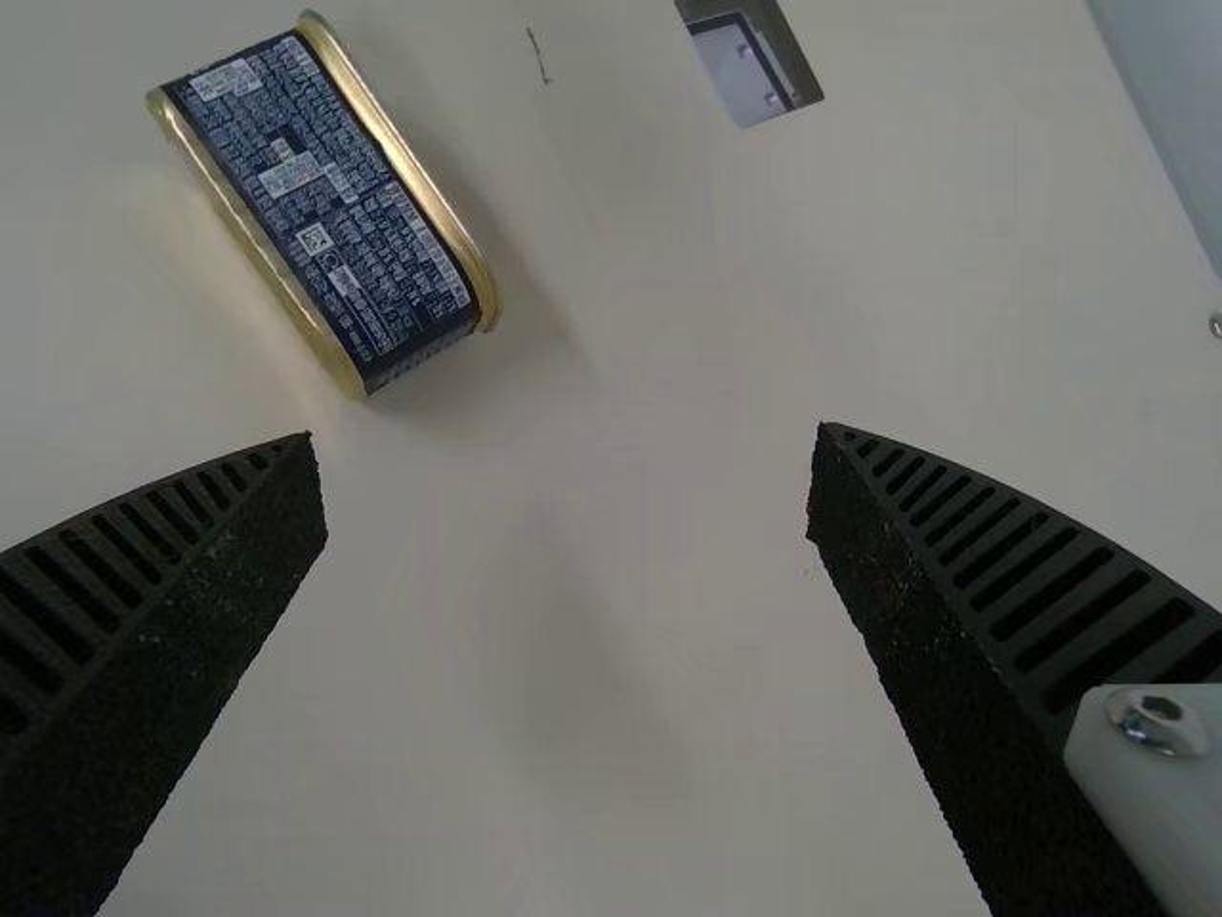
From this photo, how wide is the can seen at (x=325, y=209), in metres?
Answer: 0.052m
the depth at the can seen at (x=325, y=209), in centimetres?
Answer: 19.9cm
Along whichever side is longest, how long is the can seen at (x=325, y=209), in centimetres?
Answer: 9.3cm
